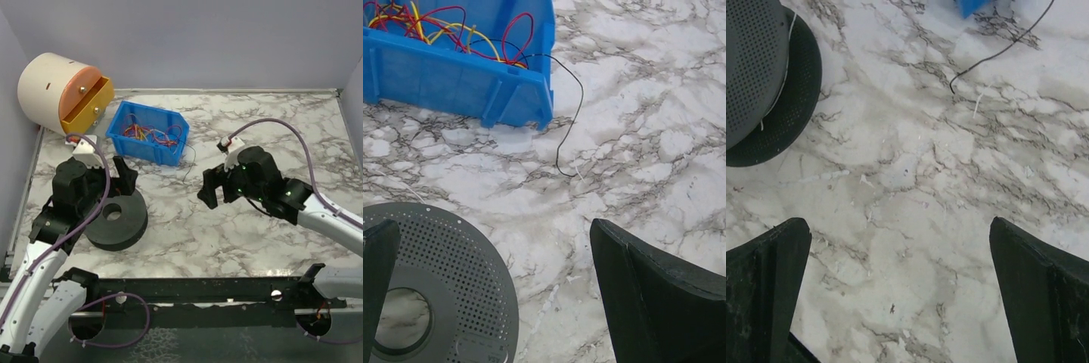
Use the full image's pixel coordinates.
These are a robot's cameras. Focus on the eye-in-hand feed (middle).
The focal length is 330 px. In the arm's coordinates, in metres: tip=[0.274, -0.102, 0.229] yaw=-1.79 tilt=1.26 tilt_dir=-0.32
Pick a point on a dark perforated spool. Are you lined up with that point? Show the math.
Dark perforated spool: pixel (445, 265)
Going straight down, the gripper lands at: (450, 267)
Gap right in the image ~ -0.004 m
Gap up in the image ~ 0.001 m
Image right, in the arm's axes = (cos(yaw), sin(yaw)) = (cos(-1.79), sin(-1.79)) = (-0.217, -0.976)
Image up, in the arm's axes = (-sin(yaw), cos(yaw)) = (0.976, -0.217)
Move = gap right * image right + gap up * image up = -0.004 * (-0.217, -0.976) + 0.001 * (0.976, -0.217) = (0.002, 0.004) m
New position = tip + move = (0.274, -0.102) + (0.002, 0.004) = (0.276, -0.098) m
Distance to move = sqrt(0.002**2 + 0.004**2) = 0.004 m
Lined up (within 0.02 m)? 0.004 < 0.02, so yes
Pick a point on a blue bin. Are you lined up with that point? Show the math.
Blue bin: pixel (438, 76)
Going straight down, the gripper lands at: (450, 267)
Gap right in the image ~ -0.027 m
Gap up in the image ~ 0.180 m
Image right, in the arm's axes = (cos(yaw), sin(yaw)) = (cos(-1.79), sin(-1.79)) = (-0.217, -0.976)
Image up, in the arm's axes = (-sin(yaw), cos(yaw)) = (0.976, -0.217)
Move = gap right * image right + gap up * image up = -0.027 * (-0.217, -0.976) + 0.180 * (0.976, -0.217) = (0.182, -0.013) m
New position = tip + move = (0.274, -0.102) + (0.182, -0.013) = (0.456, -0.115) m
Distance to move = sqrt(0.182**2 + (-0.013)**2) = 0.182 m
Lined up (within 0.02 m)? 0.182 >= 0.02, so no
